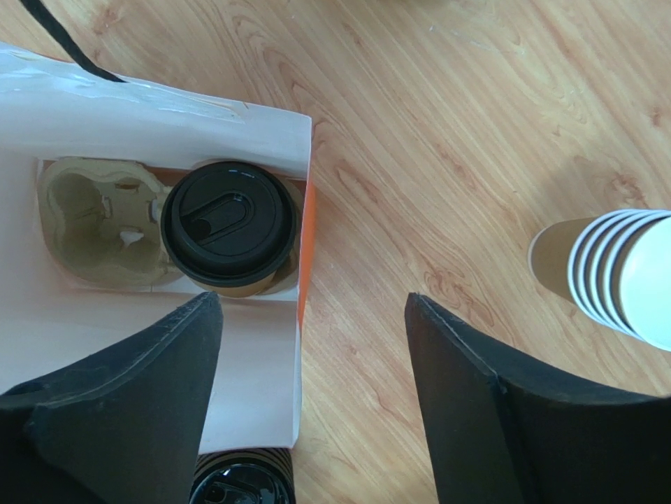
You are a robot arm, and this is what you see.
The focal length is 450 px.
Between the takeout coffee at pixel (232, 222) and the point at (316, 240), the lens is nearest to the takeout coffee at pixel (232, 222).
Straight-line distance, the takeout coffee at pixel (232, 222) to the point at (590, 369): 37.4 cm.
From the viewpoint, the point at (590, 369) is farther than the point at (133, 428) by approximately 36.6 cm.
